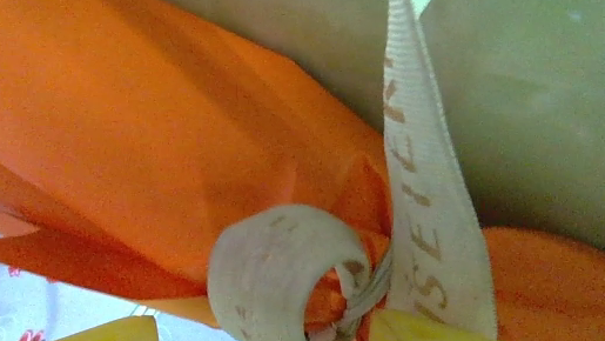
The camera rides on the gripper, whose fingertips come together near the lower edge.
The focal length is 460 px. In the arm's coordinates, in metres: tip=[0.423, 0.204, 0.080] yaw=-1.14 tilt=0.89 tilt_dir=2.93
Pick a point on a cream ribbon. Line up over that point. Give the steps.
Cream ribbon: pixel (282, 283)
Spot straight below the gripper: (347, 207)
Error right in the image ~ -0.001 m
Error up in the image ~ 0.007 m (measured parallel to the ground, though from here the point appears below the landing spot)
Image right, in the arm's axes = (cos(yaw), sin(yaw)) = (cos(-1.14), sin(-1.14)) = (0.418, -0.909)
Image up, in the arm's axes = (-sin(yaw), cos(yaw)) = (0.909, 0.418)
Move = error right * image right + error up * image up = -0.001 * (0.418, -0.909) + 0.007 * (0.909, 0.418) = (0.006, 0.004) m
Goal = tip + move = (0.423, 0.204) + (0.006, 0.004) = (0.429, 0.208) m
Length of the move = sqrt(0.006**2 + 0.004**2) = 0.007 m
Lined up to begin with (within 0.02 m)? 0.007 < 0.02, so yes
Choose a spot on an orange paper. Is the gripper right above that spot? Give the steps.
Orange paper: pixel (113, 97)
Spot straight below the gripper: (347, 207)
Error right in the image ~ -0.060 m
Error up in the image ~ 0.008 m
Image right, in the arm's axes = (cos(yaw), sin(yaw)) = (cos(-1.14), sin(-1.14)) = (0.418, -0.909)
Image up, in the arm's axes = (-sin(yaw), cos(yaw)) = (0.909, 0.418)
Move = error right * image right + error up * image up = -0.060 * (0.418, -0.909) + 0.008 * (0.909, 0.418) = (-0.018, 0.058) m
Goal = tip + move = (0.423, 0.204) + (-0.018, 0.058) = (0.405, 0.262) m
Length of the move = sqrt((-0.018)**2 + 0.058**2) = 0.061 m
Lined up (within 0.02 m)? 0.061 >= 0.02, so no
